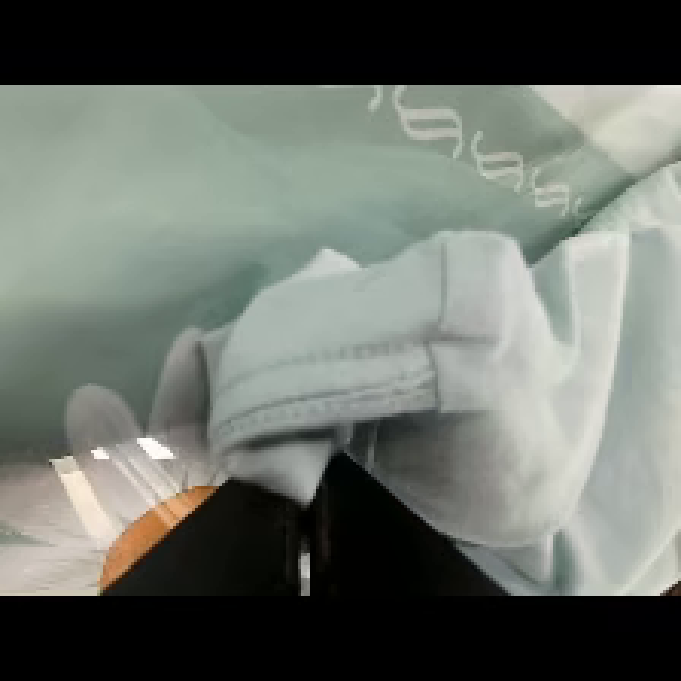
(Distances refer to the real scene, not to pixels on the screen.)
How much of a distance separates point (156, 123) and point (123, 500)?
0.082m

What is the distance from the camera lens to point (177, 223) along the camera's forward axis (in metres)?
0.132

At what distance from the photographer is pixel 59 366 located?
0.131m

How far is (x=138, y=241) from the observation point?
5.05 inches

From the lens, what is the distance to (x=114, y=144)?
11.7 centimetres

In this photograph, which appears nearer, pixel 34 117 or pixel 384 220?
pixel 34 117

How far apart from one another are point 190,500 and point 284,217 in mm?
72

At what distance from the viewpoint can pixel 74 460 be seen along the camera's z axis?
14.5cm

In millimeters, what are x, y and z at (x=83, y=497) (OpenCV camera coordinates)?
(-49, 30, 152)

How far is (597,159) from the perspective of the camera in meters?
0.228

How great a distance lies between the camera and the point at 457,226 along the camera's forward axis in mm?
193

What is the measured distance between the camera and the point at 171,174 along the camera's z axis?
0.126 metres

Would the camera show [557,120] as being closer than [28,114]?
No

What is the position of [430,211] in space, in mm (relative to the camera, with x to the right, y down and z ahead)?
(28, -35, 182)

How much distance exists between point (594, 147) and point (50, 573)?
0.630 ft

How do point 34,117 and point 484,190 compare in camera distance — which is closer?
point 34,117

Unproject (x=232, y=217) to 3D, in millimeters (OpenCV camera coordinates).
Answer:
(-16, -26, 140)

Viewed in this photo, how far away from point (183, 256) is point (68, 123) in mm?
34

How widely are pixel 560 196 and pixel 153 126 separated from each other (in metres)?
0.145

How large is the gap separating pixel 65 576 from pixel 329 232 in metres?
0.095

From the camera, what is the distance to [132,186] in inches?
4.81
